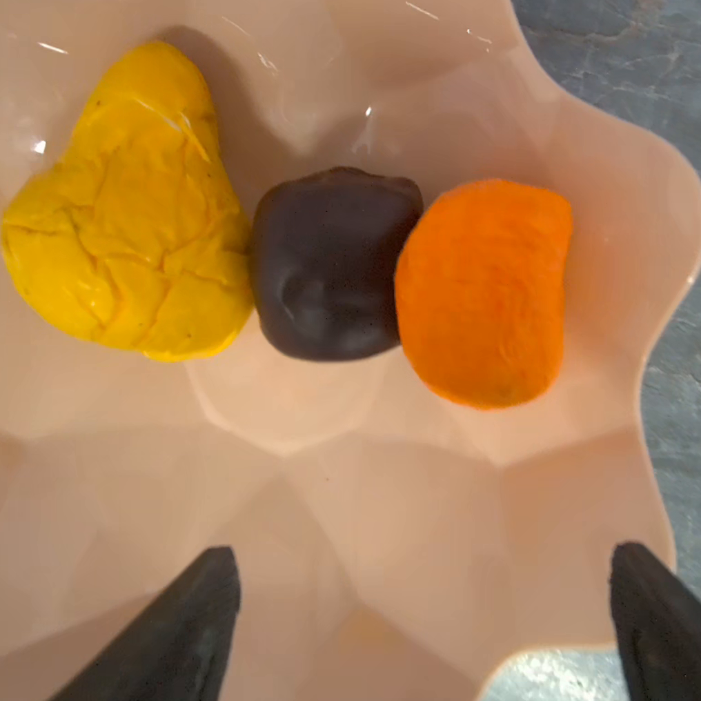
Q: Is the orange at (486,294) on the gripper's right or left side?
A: right
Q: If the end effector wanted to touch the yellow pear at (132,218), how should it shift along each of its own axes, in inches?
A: left: 2.8in, up: 2.1in, forward: 2.2in
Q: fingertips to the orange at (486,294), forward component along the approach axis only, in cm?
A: 3.6cm
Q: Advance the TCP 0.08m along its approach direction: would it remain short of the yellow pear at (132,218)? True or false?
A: false
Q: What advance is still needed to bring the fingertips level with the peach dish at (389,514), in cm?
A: 5.9cm
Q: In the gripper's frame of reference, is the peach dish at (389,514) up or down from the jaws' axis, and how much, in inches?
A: down: 2.0in
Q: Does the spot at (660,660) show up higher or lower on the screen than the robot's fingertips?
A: lower
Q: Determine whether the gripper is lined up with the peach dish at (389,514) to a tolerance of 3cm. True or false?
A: false
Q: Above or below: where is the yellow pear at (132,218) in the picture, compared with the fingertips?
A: above
